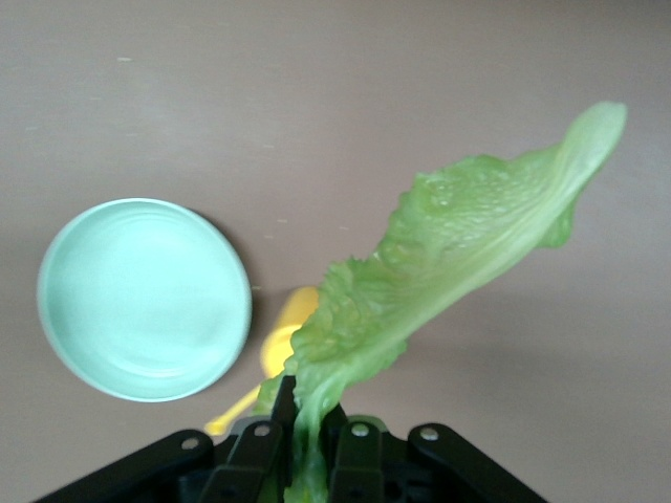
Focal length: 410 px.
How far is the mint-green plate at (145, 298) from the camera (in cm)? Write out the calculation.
Real size ≈ 20.2 cm
Edge pixels: (38, 300), (250, 300)
Size in the image = 250 − 38 = 212 px
Distance from the camera = focal length × real size ÷ size in the image = 410 × 20.2 ÷ 212 = 39.1 cm
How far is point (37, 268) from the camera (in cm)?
40.5
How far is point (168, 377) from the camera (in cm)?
40.6
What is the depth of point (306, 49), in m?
0.375
